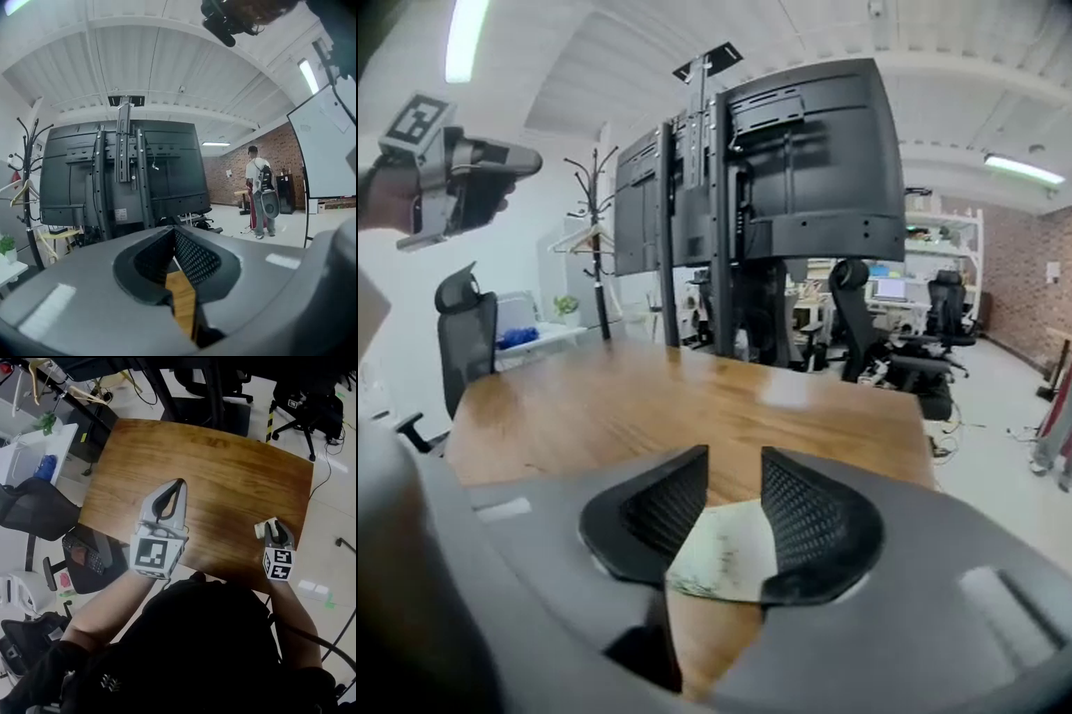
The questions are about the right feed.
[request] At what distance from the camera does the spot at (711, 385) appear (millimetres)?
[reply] 385mm
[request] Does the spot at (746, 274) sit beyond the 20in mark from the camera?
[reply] yes
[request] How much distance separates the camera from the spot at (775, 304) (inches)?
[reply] 37.1in
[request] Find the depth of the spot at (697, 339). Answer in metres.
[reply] 3.254m
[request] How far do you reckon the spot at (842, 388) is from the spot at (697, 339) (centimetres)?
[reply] 299.2cm
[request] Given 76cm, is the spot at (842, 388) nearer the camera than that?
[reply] yes
